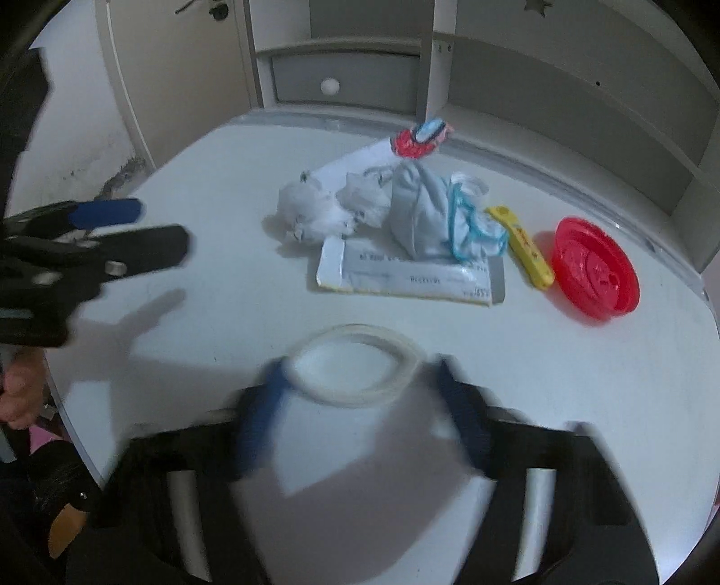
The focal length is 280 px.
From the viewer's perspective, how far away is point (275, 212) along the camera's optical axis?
183 millimetres

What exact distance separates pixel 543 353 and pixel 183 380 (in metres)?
0.191

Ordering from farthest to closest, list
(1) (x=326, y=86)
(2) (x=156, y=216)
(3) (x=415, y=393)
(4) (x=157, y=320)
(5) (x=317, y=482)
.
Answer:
1. (1) (x=326, y=86)
2. (2) (x=156, y=216)
3. (4) (x=157, y=320)
4. (3) (x=415, y=393)
5. (5) (x=317, y=482)

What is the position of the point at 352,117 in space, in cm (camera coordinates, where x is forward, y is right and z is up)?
(27.9, -1.1, 21.2)

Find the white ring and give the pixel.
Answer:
(356, 365)

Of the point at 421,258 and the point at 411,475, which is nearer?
the point at 411,475

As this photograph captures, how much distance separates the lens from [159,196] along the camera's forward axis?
0.693 feet

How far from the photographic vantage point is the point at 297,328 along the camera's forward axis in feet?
0.440

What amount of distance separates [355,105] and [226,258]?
0.277 metres

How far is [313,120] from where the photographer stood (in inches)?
11.22

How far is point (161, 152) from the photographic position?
886 millimetres

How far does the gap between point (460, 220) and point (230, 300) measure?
0.133 meters

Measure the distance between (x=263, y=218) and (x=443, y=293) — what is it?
0.425 feet

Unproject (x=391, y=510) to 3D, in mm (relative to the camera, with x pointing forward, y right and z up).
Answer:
(88, 12, -88)

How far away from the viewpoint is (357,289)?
0.144 m

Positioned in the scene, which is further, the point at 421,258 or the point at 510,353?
the point at 421,258

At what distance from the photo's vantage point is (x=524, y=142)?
0.879 feet

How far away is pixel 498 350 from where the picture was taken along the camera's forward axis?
12.5 cm
